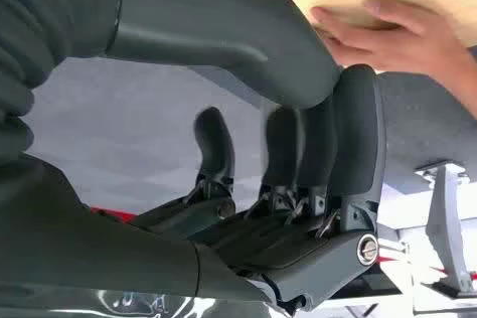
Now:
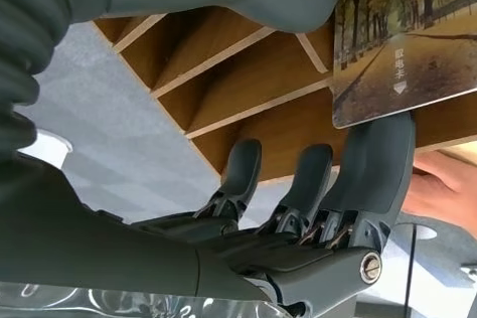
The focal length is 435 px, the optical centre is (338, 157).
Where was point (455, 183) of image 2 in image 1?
[419, 28]
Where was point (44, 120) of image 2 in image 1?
out of view
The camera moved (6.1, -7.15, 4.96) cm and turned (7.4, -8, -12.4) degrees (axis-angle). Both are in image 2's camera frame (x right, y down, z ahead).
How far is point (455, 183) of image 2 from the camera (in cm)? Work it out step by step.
In image 1: (419, 28)
Lens distortion: small
Corrected for the turn = (419, 28) rotated by (-7.4, 8, 12.4) degrees = (501, 110)
Disparity in y = 110 - 183 = -73 px
Pixels from centre = 110 - 157 = -47 px
Depth = (focal length * move down - pixels from centre * move ahead) / disparity = (435 * (-7.15) - (-47) * 4.96) / (-73) = (-3110.25 - (-233.12)) / (-73) = -2877.13 / (-73) = 39.4 cm
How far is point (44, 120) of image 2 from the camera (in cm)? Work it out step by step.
In image 1: out of view, so can't triangulate
Depth by eye: about 174.6 cm
